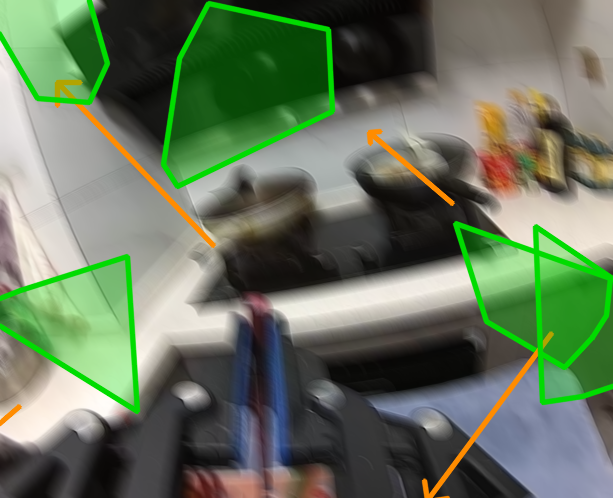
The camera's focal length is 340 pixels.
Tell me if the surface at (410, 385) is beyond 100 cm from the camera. No
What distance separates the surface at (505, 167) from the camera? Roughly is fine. Around 87 cm.
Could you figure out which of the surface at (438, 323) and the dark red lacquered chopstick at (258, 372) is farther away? The surface at (438, 323).
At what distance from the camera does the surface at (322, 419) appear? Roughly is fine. 7 cm from the camera.
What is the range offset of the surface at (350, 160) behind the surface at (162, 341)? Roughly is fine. My estimate is 40 cm.
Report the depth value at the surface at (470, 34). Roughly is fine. The camera is 87 cm from the surface at (470, 34).
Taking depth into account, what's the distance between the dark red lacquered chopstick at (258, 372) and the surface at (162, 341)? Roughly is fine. They're about 68 cm apart.
